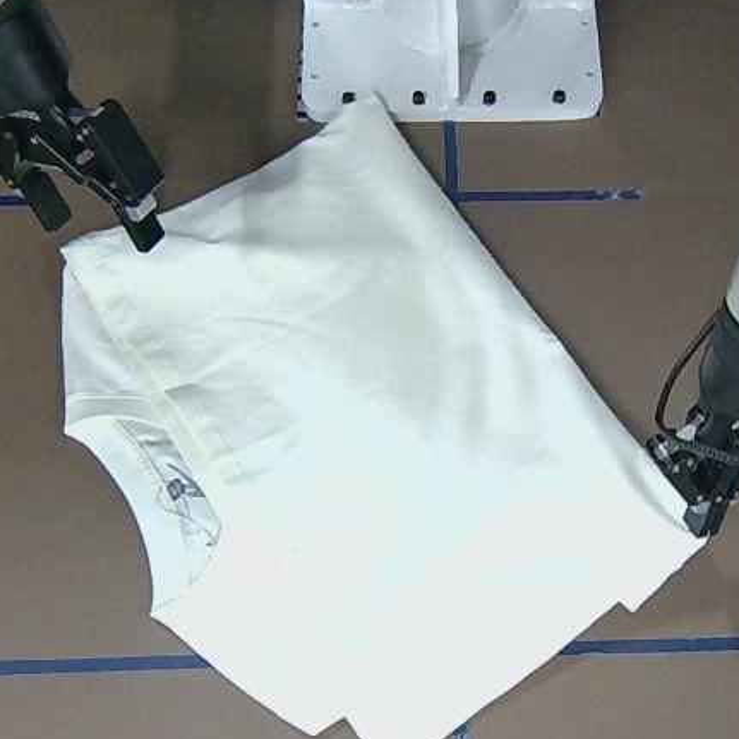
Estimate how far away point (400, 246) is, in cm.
95.5
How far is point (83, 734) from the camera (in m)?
0.799
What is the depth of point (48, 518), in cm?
85.9
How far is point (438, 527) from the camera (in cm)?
86.2
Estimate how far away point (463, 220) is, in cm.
97.1
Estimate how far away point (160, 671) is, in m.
0.816
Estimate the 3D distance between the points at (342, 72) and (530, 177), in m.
0.190
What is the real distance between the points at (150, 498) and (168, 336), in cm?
13.7
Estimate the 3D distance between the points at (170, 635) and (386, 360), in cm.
26.3
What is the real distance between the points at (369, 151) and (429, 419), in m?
0.249
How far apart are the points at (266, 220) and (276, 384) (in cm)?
14.6
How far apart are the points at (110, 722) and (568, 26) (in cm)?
70.7
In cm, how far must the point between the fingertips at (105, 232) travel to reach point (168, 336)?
12.5
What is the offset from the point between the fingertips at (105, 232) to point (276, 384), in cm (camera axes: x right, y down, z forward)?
9.5, 9.5, 10.0
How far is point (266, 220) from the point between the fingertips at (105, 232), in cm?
17.1
